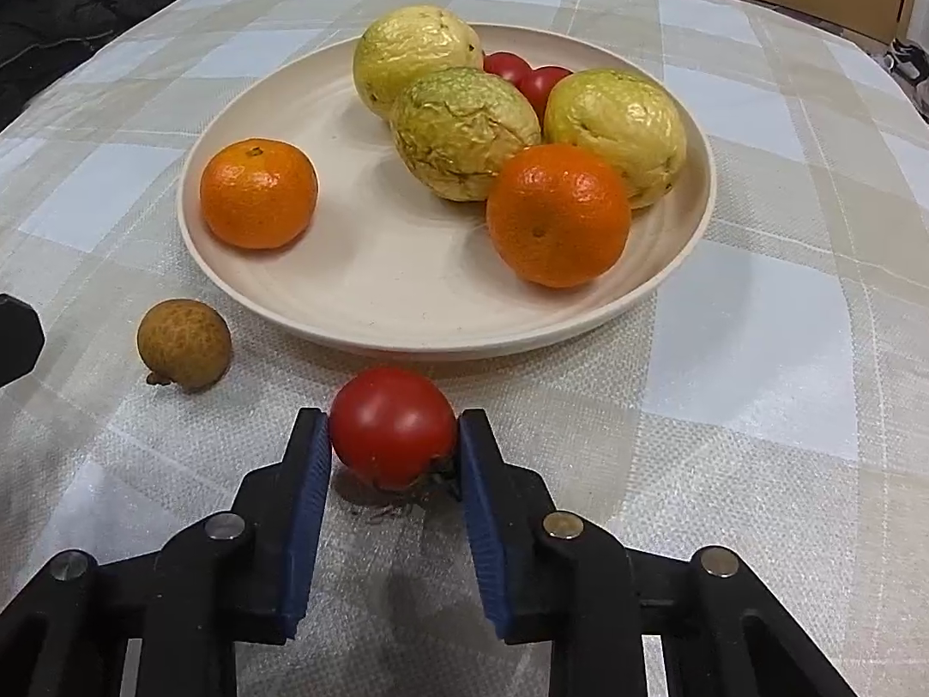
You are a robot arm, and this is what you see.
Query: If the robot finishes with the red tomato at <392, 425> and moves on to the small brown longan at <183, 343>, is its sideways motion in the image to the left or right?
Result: Left
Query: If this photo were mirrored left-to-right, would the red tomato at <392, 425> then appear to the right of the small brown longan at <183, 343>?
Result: No
